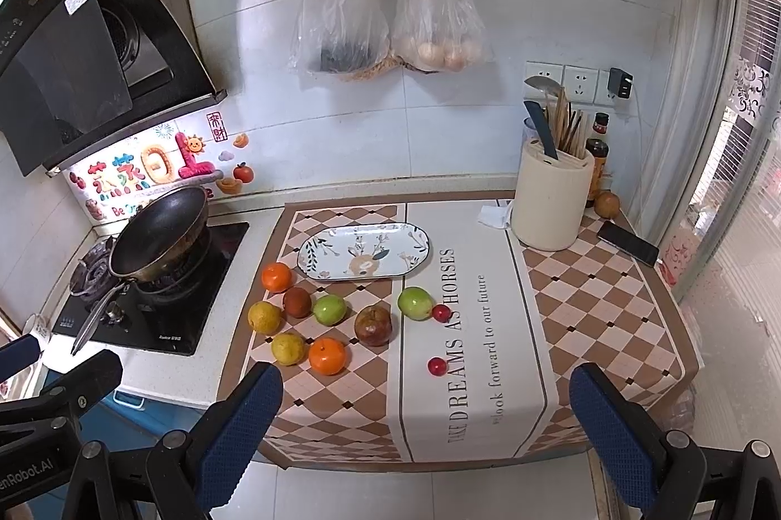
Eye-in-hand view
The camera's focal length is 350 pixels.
<question>If the wrist turned the camera toward the phone, would it be turning left or right?</question>
<answer>right</answer>
<question>To hold on to the cream utensil holder at (550, 189) with a single half-width crop, which side should I cut away, right or left?</question>
<answer>left</answer>
<question>Suppose a light puff of air blows the brownish apple slightly toward the camera's left. Do the brownish apple and the phone end up closer together or further apart?</question>
<answer>further apart</answer>
<question>From the middle of the image, which direction, left or right, should a sideways sweep go so that it meets the cream utensil holder at (550, 189) on its way to the border?</question>
<answer>right</answer>
<question>Is it a mistake to think the brownish apple is smaller in real life than the cream utensil holder at (550, 189)?</question>
<answer>no</answer>
<question>Which word should not go in the gap of 'in real life, the cream utensil holder at (550, 189) is ___ than the brownish apple', bigger or smaller?</question>
<answer>smaller</answer>
